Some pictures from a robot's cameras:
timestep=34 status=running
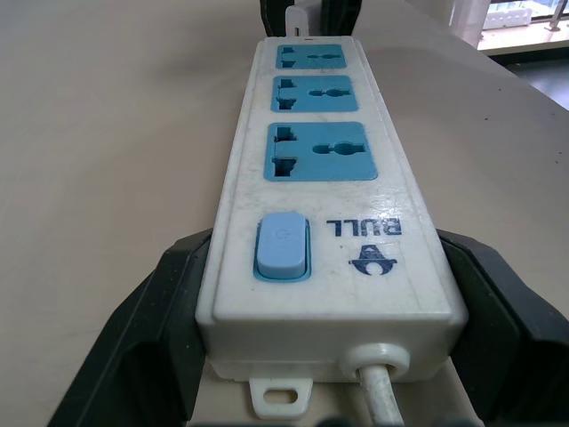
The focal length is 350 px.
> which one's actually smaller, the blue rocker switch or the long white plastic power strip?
The blue rocker switch.
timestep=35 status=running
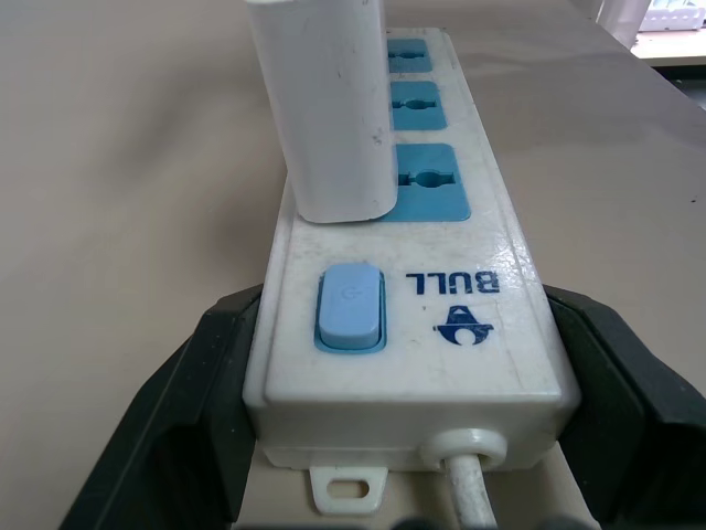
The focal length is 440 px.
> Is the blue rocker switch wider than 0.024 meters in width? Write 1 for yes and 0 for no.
0
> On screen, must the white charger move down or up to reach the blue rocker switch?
Down.
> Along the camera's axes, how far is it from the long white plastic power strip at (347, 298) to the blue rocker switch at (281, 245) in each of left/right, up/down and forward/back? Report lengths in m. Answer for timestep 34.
Left: 0.014 meters, then up: 0.011 meters, then forward: 0.006 meters.
